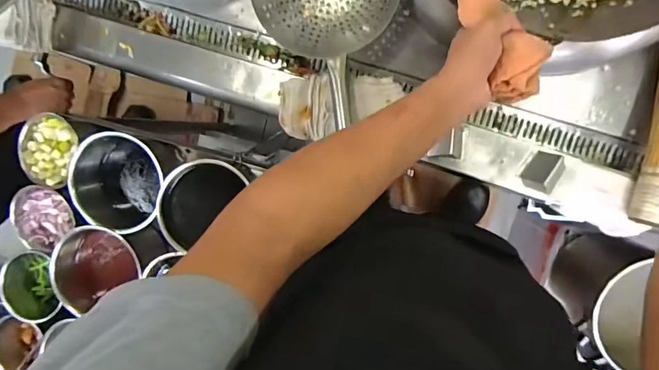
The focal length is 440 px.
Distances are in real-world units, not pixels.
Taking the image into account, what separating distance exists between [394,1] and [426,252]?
40.1 cm

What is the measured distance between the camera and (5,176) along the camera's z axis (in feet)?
2.800

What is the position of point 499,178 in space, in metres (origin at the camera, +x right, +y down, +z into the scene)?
(0.266, -0.010, 0.686)

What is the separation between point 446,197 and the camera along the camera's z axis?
4.620ft

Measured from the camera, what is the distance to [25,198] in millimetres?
749

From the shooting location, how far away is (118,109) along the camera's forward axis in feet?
4.858

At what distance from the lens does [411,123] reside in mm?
417

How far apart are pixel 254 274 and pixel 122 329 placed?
0.380 feet

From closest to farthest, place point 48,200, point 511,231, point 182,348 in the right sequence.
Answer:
point 182,348 → point 48,200 → point 511,231

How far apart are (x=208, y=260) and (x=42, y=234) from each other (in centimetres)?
57.3

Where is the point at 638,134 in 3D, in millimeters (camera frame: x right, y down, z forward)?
(500, -82, 708)

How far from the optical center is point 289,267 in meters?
0.376

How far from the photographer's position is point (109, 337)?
0.253 metres

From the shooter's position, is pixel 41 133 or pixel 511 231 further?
pixel 511 231

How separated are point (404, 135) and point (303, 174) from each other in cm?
10.7

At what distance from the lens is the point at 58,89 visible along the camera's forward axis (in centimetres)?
86.6

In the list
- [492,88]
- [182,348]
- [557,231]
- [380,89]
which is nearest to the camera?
[182,348]

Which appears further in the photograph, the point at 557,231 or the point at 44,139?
the point at 557,231

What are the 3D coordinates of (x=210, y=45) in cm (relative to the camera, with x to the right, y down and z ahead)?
(-20.9, -24.6, 77.6)

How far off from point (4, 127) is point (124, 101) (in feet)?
2.431

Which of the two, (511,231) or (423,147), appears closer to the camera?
(423,147)

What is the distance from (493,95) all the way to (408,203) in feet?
3.143

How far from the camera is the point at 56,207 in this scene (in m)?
0.742
